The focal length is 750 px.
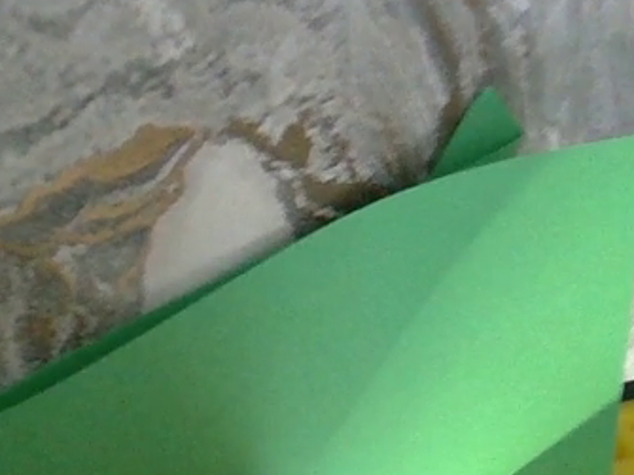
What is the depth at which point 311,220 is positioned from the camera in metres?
0.084

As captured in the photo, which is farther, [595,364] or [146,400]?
[595,364]

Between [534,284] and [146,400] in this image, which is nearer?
[146,400]

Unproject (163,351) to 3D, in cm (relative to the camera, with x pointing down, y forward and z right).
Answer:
(1.1, 7.2, -1.5)

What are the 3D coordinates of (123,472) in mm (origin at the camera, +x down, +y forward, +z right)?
(24, 73, -20)

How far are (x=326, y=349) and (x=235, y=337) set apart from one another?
0.65 inches

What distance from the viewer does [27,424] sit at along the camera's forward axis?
0.061 meters

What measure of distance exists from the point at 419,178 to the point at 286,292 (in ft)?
0.090

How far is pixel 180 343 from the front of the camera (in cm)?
7.3

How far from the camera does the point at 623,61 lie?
143 mm

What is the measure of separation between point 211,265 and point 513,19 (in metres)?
0.059

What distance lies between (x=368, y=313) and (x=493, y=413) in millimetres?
33

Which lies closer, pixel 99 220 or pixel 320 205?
pixel 99 220

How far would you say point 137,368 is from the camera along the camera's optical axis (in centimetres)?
7.0

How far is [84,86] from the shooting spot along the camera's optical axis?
2.19 inches

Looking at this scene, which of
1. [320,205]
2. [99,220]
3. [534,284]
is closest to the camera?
[99,220]

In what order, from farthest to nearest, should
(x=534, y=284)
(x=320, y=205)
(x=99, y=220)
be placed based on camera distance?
1. (x=534, y=284)
2. (x=320, y=205)
3. (x=99, y=220)

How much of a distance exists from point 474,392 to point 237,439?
43mm

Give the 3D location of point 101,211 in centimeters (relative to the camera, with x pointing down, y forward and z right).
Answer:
(-0.2, 6.1, -1.8)

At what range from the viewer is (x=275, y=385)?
0.286ft

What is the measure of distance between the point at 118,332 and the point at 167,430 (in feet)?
0.049

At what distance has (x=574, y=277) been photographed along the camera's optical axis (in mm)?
116

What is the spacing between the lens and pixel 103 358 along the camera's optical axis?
6.6 cm
